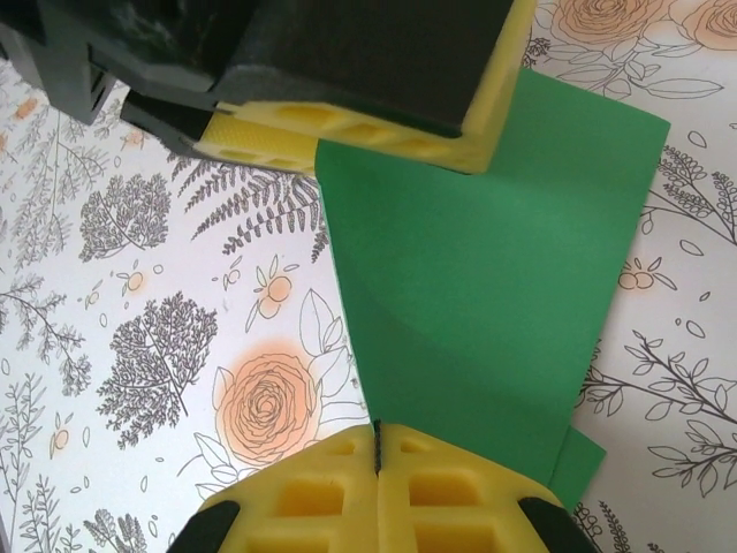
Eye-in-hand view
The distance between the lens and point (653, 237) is 13.0 cm.
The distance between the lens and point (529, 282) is 12.5 cm.
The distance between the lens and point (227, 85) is 5.8 cm.
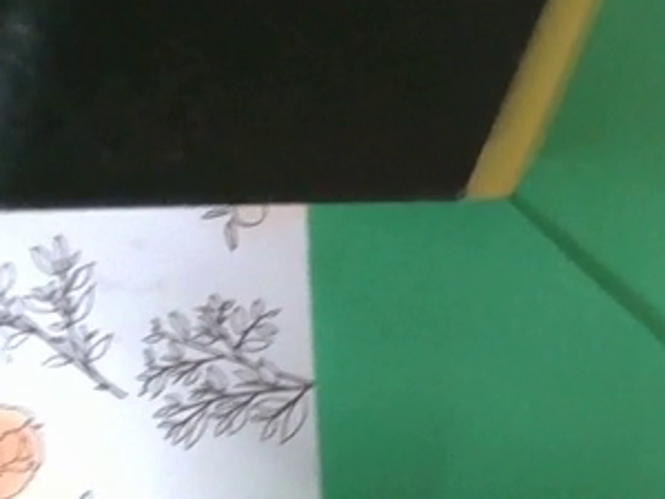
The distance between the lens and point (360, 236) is 13.8 cm.
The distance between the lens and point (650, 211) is 12.9 cm.
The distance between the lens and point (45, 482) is 13.6 cm.
